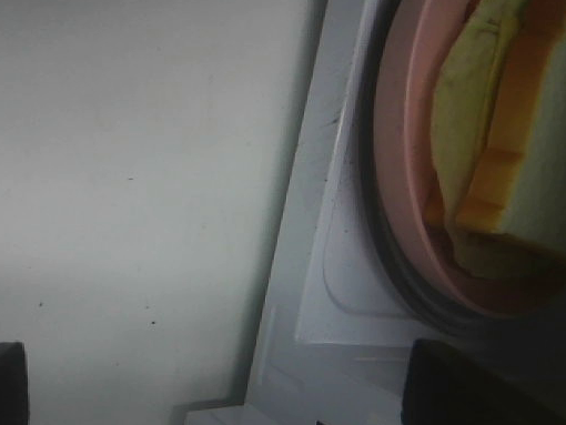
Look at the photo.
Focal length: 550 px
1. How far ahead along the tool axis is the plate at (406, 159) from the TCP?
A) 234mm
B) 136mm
B
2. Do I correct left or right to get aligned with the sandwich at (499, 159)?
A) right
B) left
A
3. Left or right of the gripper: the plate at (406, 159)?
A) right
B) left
A
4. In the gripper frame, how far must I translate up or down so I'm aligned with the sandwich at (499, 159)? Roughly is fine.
up 13mm
